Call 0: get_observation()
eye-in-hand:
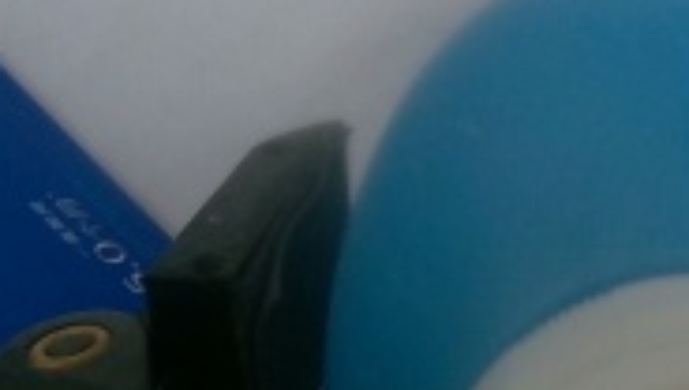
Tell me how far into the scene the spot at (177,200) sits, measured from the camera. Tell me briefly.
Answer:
Maybe 9.4 inches.
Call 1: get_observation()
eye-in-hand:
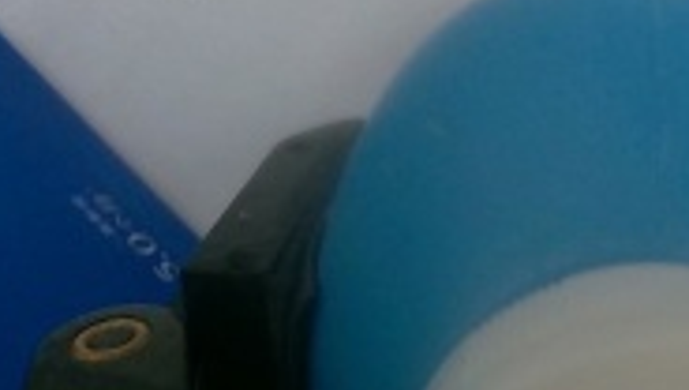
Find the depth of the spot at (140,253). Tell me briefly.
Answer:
About 9.1 inches from the camera.
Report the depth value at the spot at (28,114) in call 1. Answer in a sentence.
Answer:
That's 9.4 inches.
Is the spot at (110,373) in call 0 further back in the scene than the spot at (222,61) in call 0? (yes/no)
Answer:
no
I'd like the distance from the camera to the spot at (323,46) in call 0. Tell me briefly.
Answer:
8.7 inches.
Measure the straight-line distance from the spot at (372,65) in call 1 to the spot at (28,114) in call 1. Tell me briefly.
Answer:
~3.7 inches
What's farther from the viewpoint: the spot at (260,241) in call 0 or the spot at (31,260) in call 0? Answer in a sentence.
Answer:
The spot at (31,260) in call 0 is deeper.
